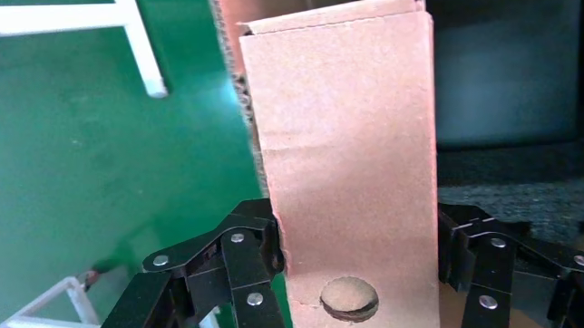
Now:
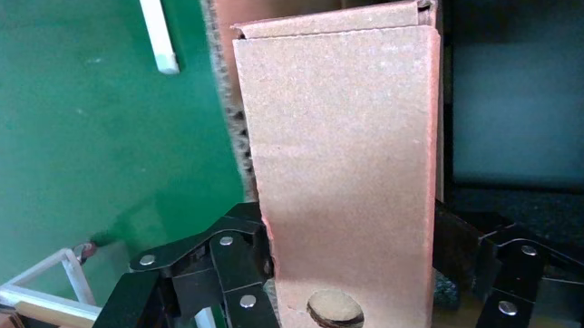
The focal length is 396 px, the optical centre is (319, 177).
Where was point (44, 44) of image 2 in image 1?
[36, 81]
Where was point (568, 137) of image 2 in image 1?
[501, 100]
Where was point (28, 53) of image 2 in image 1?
[21, 91]
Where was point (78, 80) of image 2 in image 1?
[71, 112]
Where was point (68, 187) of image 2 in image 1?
[67, 217]
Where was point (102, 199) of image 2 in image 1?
[102, 226]
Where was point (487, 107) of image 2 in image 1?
hidden
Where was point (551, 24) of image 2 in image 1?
[474, 10]
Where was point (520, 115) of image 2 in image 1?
[461, 87]
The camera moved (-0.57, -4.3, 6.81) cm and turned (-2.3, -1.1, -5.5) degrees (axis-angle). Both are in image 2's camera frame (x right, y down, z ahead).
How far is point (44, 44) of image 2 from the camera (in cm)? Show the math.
In image 1: (36, 81)
Lens distortion: small
Corrected for the turn = (36, 81) rotated by (2.3, 1.1, 5.5) degrees = (55, 39)
Parallax in x = 55 - 44 = 11 px
Pixels from centre = 55 - 319 = -264 px
Depth = (focal length * move right - pixels from centre * move ahead) / parallax = (396 * (-0.57) - (-264) * 6.81) / 11 = (-225.72 - (-1797.84)) / 11 = 1572.12 / 11 = 142.9 cm
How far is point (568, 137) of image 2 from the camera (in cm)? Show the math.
In image 1: (501, 100)
Lens distortion: small
Corrected for the turn = (501, 100) rotated by (2.3, 1.1, 5.5) degrees = (519, 101)
Parallax in x = 519 - 568 = -49 px
Pixels from centre = 519 - 319 = 200 px
Depth = (focal length * move right - pixels from centre * move ahead) / parallax = (396 * (-0.57) - 200 * 6.81) / (-49) = (-225.72 - 1362) / (-49) = -1587.72 / (-49) = 32.4 cm
